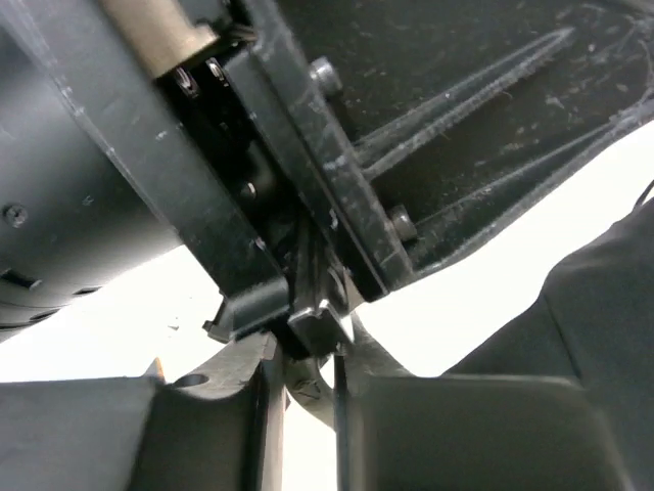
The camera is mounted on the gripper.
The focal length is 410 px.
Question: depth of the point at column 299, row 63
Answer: I'd say 6.3 centimeters.

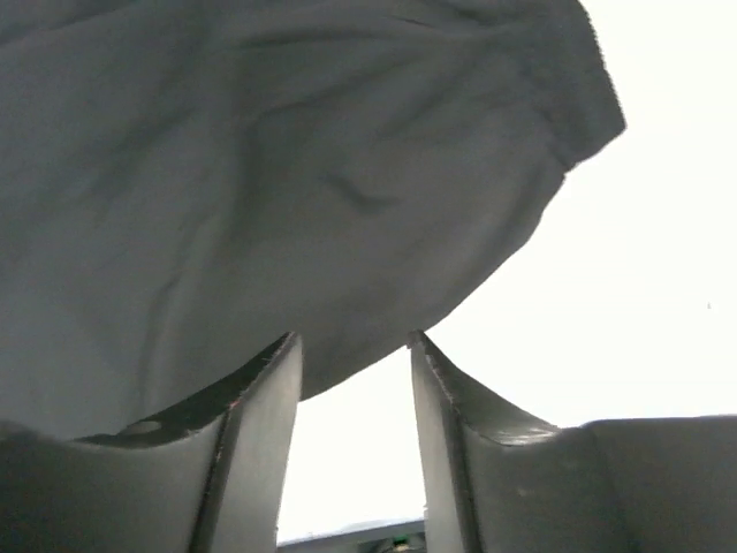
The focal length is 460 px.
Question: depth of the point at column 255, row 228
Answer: I'd say 27.3 centimeters.

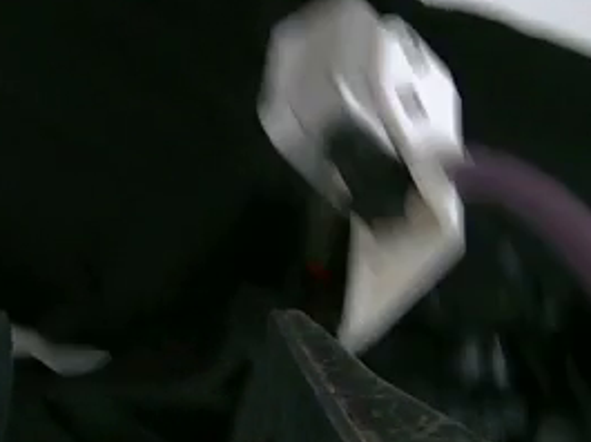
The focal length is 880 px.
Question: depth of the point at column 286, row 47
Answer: I'd say 22.7 centimeters.

